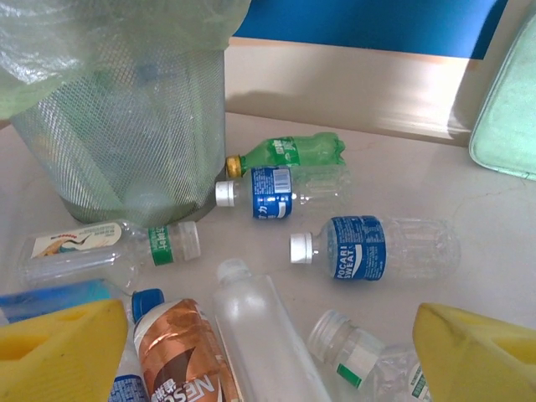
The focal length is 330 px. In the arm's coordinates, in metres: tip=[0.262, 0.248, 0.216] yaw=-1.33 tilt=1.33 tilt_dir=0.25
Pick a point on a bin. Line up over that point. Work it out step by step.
Bin: pixel (126, 134)
Going straight down, the gripper lands: below the picture
Offset right in the picture ~ -0.131 m
Offset up in the picture ~ 0.210 m
Picture right, in the arm's axes = (cos(yaw), sin(yaw)) = (cos(-1.33), sin(-1.33)) = (0.238, -0.971)
Picture up, in the arm's axes = (-sin(yaw), cos(yaw)) = (0.971, 0.238)
Move = offset right * picture right + offset up * picture up = -0.131 * (0.238, -0.971) + 0.210 * (0.971, 0.238) = (0.173, 0.177) m
Target = tip + move = (0.262, 0.248) + (0.173, 0.177) = (0.435, 0.425) m
Distance to move = sqrt(0.173**2 + 0.177**2) = 0.248 m
Already lined up (within 0.02 m)? 0.248 >= 0.02, so no
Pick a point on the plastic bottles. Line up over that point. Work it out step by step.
Plastic bottles: pixel (368, 247)
Going straight down, the gripper lands: below the picture
Offset right in the picture ~ 0.090 m
Offset up in the picture ~ 0.156 m
Picture right, in the arm's axes = (cos(yaw), sin(yaw)) = (cos(-1.33), sin(-1.33)) = (0.238, -0.971)
Picture up, in the arm's axes = (-sin(yaw), cos(yaw)) = (0.971, 0.238)
Move = offset right * picture right + offset up * picture up = 0.090 * (0.238, -0.971) + 0.156 * (0.971, 0.238) = (0.173, -0.050) m
Target = tip + move = (0.262, 0.248) + (0.173, -0.050) = (0.435, 0.198) m
Distance to move = sqrt(0.173**2 + (-0.050)**2) = 0.180 m
Already lined up (within 0.02 m)? 0.180 >= 0.02, so no
